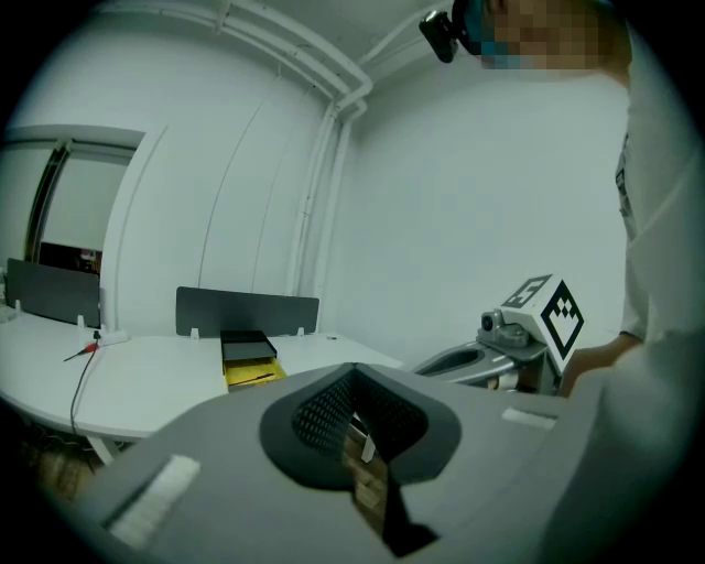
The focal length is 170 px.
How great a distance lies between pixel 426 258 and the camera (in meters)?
0.878

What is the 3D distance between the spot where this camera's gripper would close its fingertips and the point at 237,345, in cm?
69.2

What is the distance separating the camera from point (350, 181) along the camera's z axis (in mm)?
1356

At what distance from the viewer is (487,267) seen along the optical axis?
0.661 meters

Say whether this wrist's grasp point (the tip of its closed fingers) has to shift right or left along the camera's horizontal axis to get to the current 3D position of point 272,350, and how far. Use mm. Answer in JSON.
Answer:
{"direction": "left", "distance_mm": 333}

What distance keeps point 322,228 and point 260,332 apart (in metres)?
0.808

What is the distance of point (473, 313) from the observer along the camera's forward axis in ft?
2.244

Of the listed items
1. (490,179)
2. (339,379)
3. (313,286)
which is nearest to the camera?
(339,379)

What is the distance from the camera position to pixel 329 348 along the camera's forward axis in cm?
90.5

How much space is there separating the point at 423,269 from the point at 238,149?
1.332 metres

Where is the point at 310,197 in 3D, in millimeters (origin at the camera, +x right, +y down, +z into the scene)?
(-288, -569, 1039)

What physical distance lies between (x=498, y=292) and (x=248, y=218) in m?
1.368

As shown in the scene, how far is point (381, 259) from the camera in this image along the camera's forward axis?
3.541 ft

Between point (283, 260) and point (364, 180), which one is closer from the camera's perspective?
point (283, 260)

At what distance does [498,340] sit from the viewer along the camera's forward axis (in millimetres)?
129

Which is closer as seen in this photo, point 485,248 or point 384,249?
point 485,248

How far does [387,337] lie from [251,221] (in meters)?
1.078

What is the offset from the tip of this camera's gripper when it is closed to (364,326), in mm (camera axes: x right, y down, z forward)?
(69, 254, 998)

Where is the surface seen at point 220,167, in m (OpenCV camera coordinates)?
(-0.759, -0.656, 0.697)

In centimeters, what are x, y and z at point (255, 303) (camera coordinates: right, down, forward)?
(-52.0, 11.7, 81.0)

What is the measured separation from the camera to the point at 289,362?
658mm

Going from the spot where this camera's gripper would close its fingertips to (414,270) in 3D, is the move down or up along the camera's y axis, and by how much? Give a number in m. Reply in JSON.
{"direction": "up", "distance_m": 0.118}

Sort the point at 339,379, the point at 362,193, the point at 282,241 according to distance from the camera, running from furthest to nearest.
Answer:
the point at 362,193, the point at 282,241, the point at 339,379

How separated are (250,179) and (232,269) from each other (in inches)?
22.04

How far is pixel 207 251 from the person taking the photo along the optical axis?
721 millimetres

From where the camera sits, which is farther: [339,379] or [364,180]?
[364,180]

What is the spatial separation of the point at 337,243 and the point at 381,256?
0.393 m
